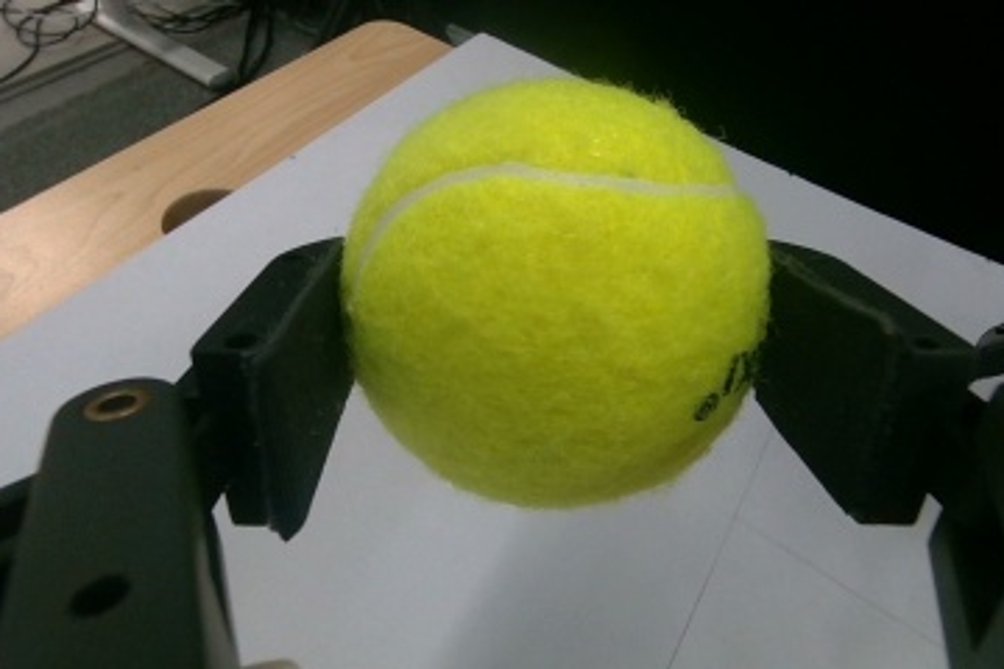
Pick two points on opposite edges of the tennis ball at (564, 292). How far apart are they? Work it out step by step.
Physical size ≈ 6.6 cm
Opposite edges: (344, 292), (765, 292)
Apparent size = 765 − 344 = 421 px
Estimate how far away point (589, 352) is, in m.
0.082
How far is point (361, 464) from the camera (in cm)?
24.5
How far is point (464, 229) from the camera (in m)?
0.082
